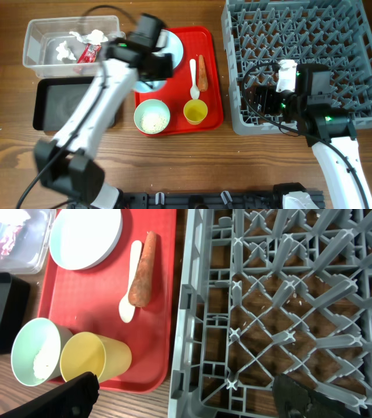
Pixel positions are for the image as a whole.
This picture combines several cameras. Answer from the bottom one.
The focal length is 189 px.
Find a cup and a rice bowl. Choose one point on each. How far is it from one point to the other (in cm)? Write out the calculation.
Cup: pixel (93, 356), depth ≈ 30.0 cm
Rice bowl: pixel (35, 351), depth ≈ 36.2 cm
Offset across the image ≈ 14.4 cm
Depth offset = 36.2 − 30.0 = 6.2 cm
Distance = √(offset across the image² + depth offset²) = √(14.4² + 6.2²) = 15.7 cm
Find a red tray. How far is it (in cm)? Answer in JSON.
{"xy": [164, 325], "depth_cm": 31.8}
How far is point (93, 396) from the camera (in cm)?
9.2
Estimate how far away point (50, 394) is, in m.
0.066
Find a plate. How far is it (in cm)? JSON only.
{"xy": [86, 235], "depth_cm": 40.9}
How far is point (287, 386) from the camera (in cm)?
8.3
